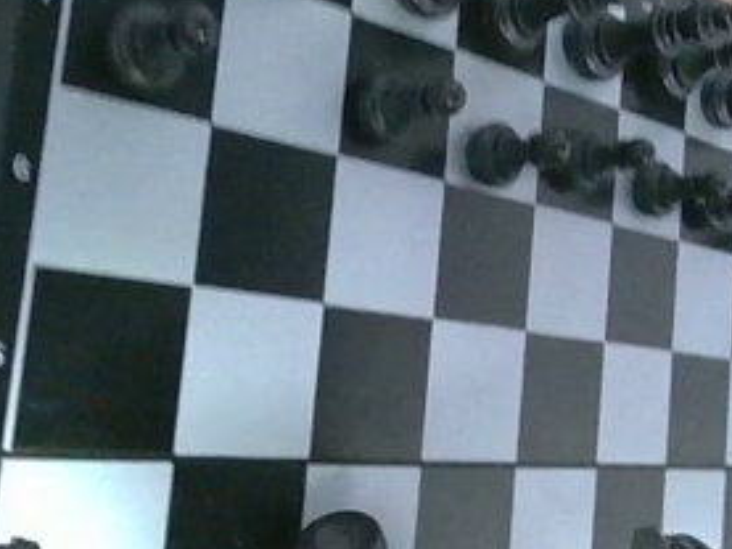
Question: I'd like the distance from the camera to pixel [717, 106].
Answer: I'd say 12.0 inches.

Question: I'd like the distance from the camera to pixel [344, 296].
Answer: I'd say 8.7 inches.

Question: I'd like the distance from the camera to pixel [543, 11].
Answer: I'd say 9.5 inches.

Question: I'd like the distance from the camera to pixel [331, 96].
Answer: I'd say 8.6 inches.

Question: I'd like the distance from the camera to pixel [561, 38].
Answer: I'd say 10.5 inches.

